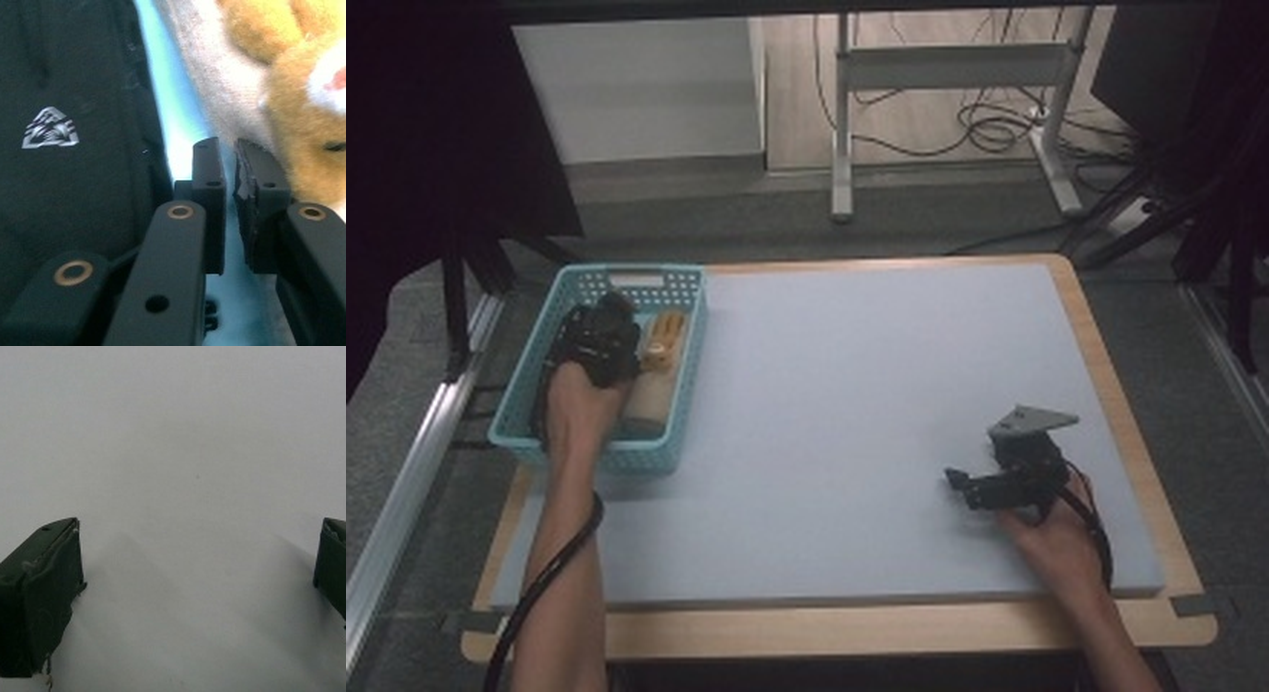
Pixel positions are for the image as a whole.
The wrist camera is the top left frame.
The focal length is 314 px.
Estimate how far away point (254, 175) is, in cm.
8.0
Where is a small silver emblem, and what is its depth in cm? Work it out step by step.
Location: (49, 129)
Endpoints: (47, 107), (50, 144)
Apparent size = √((50 − 47)² + (144 − 107)²) = 37 px
True size ≈ 1.2 cm
Depth = focal length × true size ÷ apparent size = 314 × 1.2 ÷ 37 = 10.2 cm
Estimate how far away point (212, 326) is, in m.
0.118
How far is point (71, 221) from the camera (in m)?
0.090
